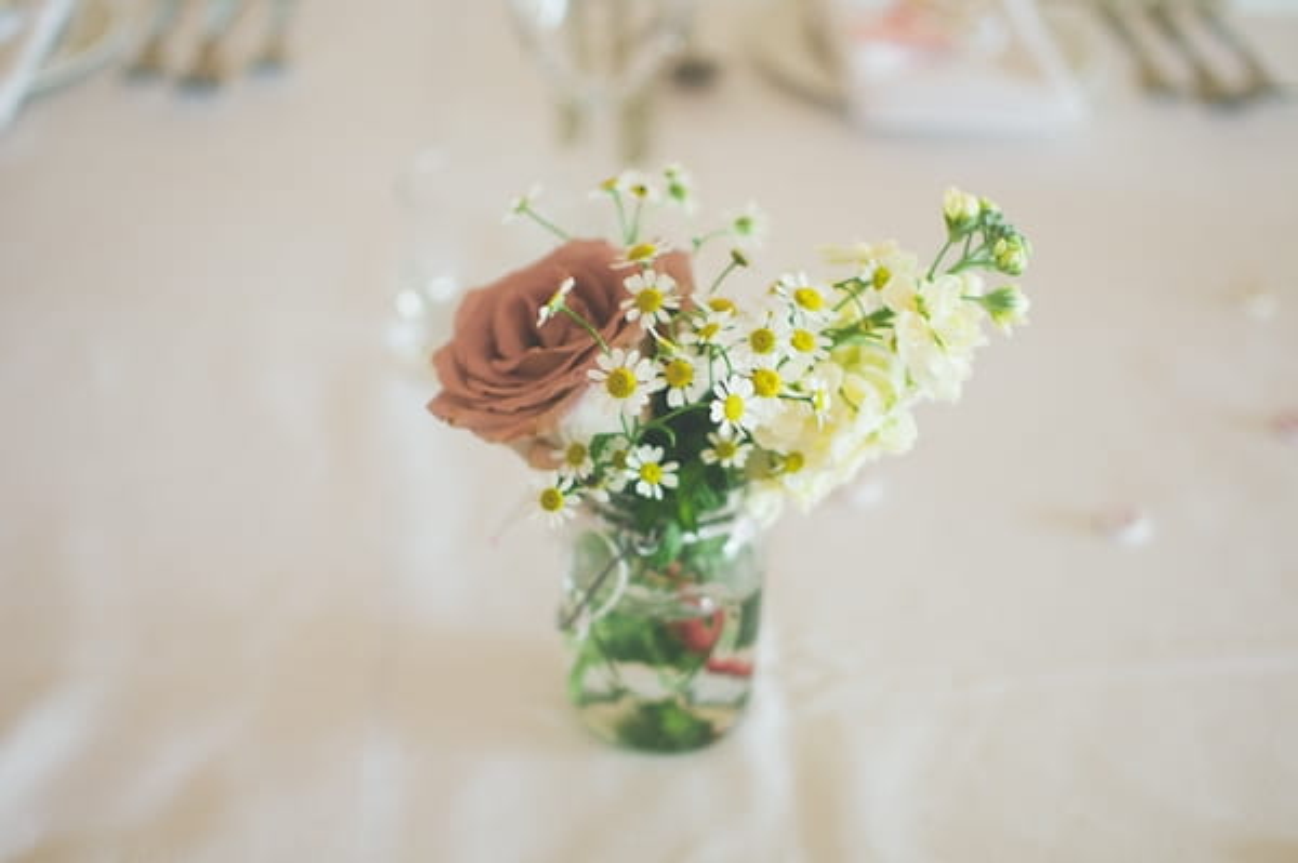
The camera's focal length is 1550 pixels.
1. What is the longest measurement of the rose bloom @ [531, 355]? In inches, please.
The physical length of the rose bloom @ [531, 355] comes to roughly 3.7 inches.
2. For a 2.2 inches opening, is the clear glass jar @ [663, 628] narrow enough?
No
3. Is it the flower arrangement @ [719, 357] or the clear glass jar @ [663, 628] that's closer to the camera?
In the depth comparison of the flower arrangement @ [719, 357] and the clear glass jar @ [663, 628], the closer one is the flower arrangement.
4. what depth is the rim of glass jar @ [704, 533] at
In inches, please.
From the viewpoint of this photo, the rim of glass jar @ [704, 533] is 21.7 inches away.
